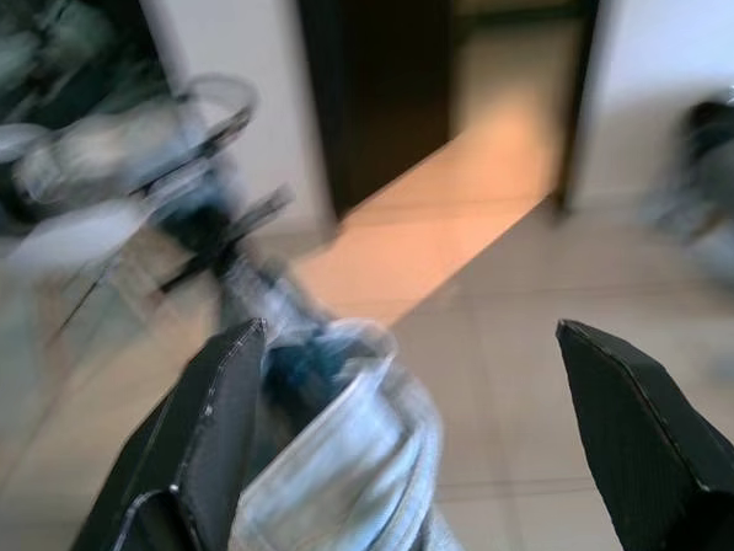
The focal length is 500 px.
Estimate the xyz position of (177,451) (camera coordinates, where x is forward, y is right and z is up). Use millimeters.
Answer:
(71, -27, -25)

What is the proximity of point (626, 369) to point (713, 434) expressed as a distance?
0.02 meters

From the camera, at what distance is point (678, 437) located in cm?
7.0

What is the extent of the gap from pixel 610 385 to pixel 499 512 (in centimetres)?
98.9

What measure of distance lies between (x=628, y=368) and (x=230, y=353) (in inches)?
2.72

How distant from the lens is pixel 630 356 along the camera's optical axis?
0.09 meters

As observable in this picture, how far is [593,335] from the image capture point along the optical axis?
0.10 m

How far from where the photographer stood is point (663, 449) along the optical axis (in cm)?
7.1

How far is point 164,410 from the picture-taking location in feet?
0.28

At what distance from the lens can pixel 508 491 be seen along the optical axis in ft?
3.17

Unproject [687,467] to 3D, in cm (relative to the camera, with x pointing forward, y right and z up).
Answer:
(6.6, 4.3, -2.6)

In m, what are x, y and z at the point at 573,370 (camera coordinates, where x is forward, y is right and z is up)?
(0.104, 0.043, -0.020)

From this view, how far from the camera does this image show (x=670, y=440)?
7.0 centimetres

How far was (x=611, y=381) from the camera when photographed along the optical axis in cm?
8.7

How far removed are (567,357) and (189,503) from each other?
79mm

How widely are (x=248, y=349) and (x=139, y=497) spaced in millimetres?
34

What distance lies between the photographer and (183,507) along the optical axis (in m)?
0.07
